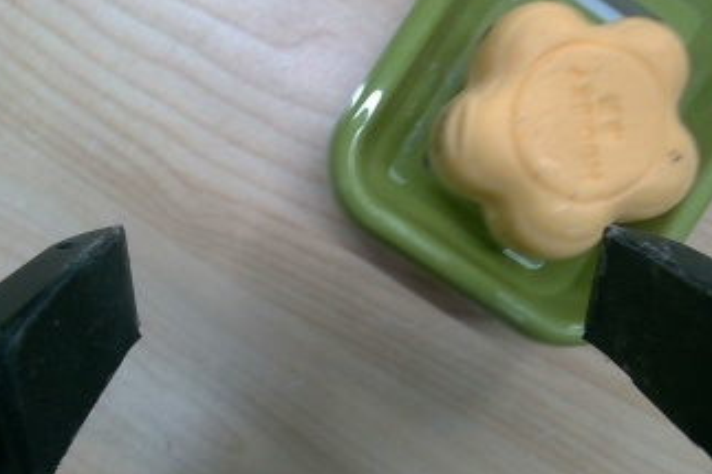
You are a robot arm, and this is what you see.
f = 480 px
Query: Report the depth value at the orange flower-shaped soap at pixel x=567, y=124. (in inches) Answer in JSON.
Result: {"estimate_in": 4.4}
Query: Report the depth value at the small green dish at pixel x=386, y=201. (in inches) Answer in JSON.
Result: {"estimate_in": 4.9}
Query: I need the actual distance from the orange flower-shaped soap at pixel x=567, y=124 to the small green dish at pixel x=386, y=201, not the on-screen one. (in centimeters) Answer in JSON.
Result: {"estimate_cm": 4.6}
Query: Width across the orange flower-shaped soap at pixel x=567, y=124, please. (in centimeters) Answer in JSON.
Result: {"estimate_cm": 6.3}
